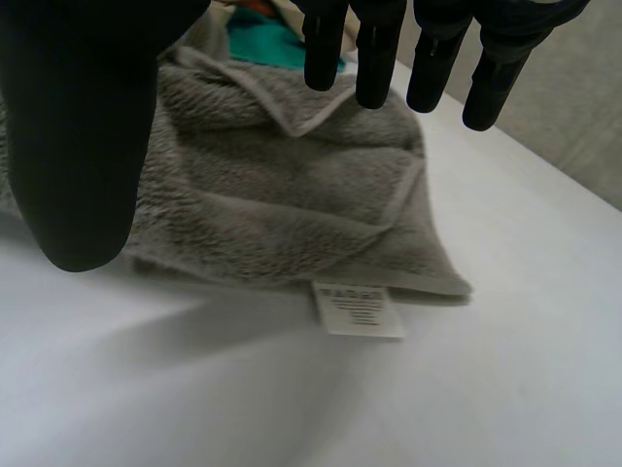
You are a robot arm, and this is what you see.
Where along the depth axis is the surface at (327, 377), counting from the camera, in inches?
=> 8.1 in
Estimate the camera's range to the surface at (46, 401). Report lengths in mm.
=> 160 mm
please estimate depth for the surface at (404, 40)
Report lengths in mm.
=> 726 mm
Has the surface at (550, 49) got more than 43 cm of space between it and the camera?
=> yes
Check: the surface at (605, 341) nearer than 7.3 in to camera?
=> no
